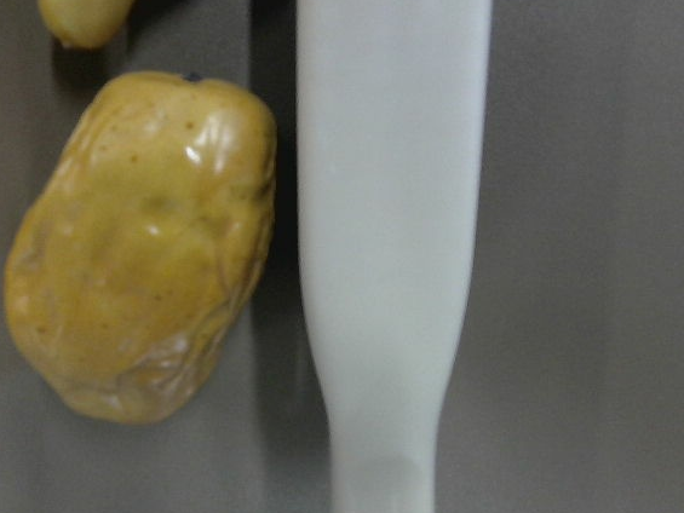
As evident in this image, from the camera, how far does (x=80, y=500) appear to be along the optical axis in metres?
0.190

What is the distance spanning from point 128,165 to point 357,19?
56 mm

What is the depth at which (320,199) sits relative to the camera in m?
0.111

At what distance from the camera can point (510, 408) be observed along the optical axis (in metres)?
0.192

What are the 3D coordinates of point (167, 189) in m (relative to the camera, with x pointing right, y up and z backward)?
(-0.037, 0.014, -0.119)

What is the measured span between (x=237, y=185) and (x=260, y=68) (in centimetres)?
5.3

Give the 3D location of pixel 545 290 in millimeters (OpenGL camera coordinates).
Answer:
(66, -11, -183)

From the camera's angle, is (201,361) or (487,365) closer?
(201,361)

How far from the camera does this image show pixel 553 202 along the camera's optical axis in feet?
0.577

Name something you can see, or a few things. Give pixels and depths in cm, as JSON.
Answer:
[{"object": "potato", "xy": [144, 245], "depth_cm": 12.0}]

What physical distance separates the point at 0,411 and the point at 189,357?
0.093 metres

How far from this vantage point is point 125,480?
189mm

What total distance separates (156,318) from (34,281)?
0.028 meters

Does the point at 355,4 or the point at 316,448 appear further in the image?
the point at 316,448

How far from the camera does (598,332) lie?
7.36 inches

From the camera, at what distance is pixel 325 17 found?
0.104m

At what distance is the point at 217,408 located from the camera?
185 mm

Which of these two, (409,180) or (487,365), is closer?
(409,180)
